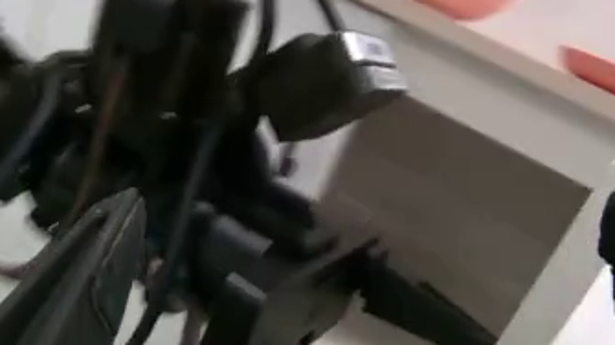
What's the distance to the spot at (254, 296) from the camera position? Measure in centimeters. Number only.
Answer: 20.3
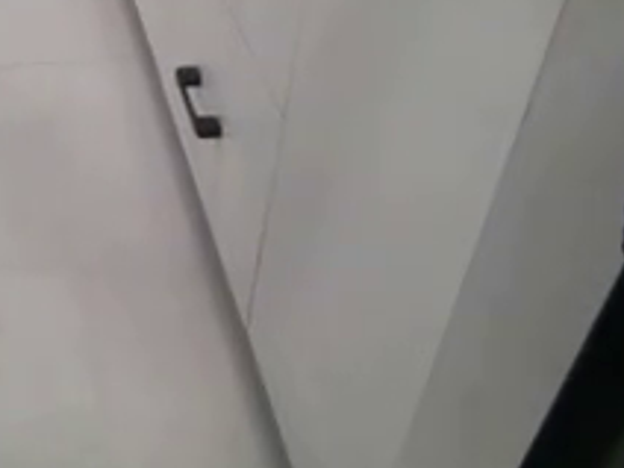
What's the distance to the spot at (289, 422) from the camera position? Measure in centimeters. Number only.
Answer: 68.0
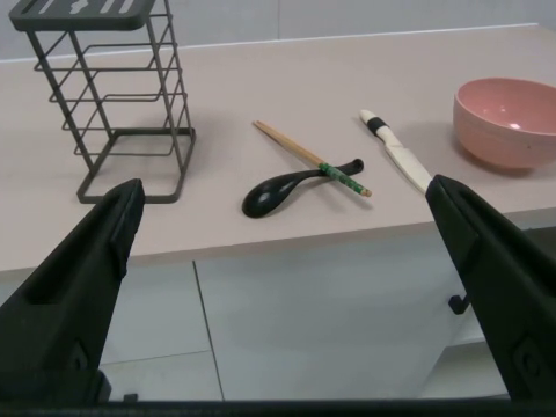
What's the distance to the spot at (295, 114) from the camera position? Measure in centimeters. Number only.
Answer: 59.4
